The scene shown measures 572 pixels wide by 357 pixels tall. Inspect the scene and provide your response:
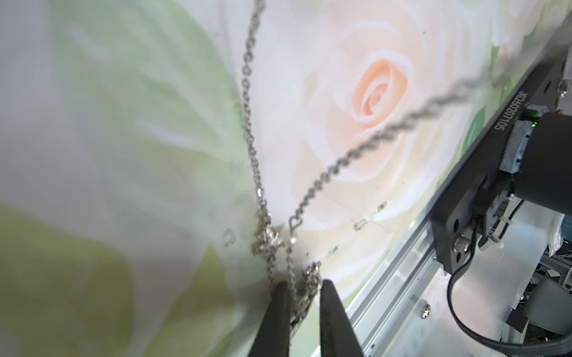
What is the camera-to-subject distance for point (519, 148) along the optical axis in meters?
0.164

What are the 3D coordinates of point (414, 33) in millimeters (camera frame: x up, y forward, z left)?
(54, 97, -51)

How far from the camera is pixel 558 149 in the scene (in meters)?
0.149

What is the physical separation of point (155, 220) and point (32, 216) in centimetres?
2.1

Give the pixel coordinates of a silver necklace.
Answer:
(266, 240)

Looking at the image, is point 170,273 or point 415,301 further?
point 415,301

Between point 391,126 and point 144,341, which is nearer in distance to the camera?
point 144,341

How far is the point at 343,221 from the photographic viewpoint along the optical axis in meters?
0.109

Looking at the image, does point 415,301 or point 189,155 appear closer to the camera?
point 189,155

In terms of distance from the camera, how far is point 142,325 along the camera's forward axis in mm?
76

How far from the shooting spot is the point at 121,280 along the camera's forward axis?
0.225 ft

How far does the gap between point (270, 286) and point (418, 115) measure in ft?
0.305

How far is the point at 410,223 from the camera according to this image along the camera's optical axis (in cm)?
14.6

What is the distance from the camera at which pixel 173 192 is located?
0.222 feet

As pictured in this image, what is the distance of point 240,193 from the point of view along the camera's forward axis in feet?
0.256

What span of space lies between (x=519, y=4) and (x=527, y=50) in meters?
0.047

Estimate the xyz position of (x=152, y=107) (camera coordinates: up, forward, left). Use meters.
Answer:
(0.015, 0.059, 0.029)

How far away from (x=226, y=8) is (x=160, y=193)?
0.142 feet
